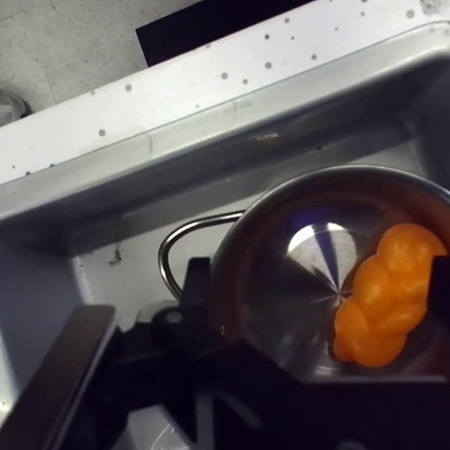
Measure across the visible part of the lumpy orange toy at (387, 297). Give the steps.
True span: about 6.4 cm
Edges: (357, 363), (421, 226)
Span in the image = sqrt((421 - 357)^2 + (363 - 226)^2) = 151 px
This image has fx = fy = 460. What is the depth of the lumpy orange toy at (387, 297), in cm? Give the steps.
Distance = focal length * true span / span in the image = 460 * 6.4 / 151 = 19.5 cm
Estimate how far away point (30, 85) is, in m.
0.832
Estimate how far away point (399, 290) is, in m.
0.185
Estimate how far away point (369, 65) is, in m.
0.186
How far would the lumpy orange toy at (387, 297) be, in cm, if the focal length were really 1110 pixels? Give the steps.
Distance = focal length * true span / span in the image = 1110 * 6.4 / 151 = 47.0 cm
